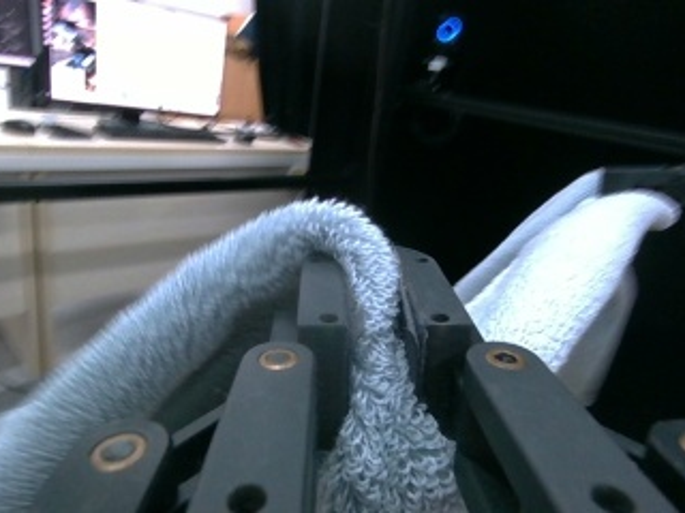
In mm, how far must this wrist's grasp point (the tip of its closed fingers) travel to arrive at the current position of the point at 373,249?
11

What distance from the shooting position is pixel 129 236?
148.7cm

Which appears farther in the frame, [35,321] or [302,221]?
[35,321]

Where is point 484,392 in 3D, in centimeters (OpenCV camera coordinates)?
(2.1, 2.0, 6.9)

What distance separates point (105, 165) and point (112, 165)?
0.056 ft

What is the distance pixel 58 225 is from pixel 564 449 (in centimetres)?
151.9

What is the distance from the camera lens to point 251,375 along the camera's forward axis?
0.071 metres

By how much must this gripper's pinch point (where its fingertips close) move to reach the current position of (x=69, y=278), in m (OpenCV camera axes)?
(-0.849, 0.062, 1.279)

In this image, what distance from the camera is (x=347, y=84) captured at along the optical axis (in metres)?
1.560

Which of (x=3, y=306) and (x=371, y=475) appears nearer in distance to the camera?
(x=371, y=475)

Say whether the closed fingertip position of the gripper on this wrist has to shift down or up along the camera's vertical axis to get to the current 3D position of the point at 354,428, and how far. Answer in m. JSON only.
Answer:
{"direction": "down", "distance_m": 0.025}

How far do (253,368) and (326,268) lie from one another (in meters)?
0.047

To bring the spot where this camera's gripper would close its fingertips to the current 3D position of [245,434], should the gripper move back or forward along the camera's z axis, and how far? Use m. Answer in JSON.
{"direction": "back", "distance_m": 0.054}

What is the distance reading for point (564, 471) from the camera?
5.4 cm

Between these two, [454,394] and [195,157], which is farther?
[195,157]

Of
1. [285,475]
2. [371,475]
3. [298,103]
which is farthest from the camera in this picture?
[298,103]

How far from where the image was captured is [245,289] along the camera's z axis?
0.134 meters

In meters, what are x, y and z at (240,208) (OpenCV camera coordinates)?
(-0.394, -0.186, 1.779)

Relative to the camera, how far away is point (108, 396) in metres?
0.128

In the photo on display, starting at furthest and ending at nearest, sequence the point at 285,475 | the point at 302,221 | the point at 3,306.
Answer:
the point at 3,306 > the point at 302,221 > the point at 285,475

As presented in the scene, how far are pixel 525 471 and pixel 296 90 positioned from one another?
175.8cm

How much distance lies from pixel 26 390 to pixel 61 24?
110.1 cm

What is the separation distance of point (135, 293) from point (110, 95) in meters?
0.668

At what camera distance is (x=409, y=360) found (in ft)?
0.307

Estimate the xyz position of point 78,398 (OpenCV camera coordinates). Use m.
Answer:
(-0.075, 0.040, 0.127)

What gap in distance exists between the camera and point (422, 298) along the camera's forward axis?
3.76 inches

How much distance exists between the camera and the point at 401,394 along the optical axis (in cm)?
9.1
